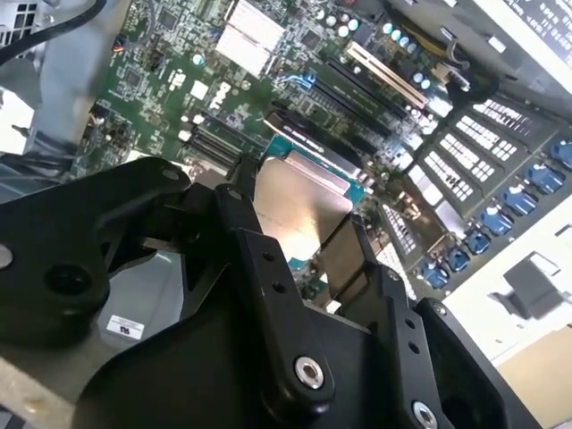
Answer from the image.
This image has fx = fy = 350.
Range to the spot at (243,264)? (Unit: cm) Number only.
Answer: 8.1
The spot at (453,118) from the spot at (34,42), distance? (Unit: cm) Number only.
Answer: 36.2
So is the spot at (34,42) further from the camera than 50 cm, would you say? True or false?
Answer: false
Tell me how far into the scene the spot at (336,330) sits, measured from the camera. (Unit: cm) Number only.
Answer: 8.6
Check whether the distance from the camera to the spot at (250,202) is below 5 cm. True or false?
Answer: false
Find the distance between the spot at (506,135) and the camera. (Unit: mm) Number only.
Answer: 266
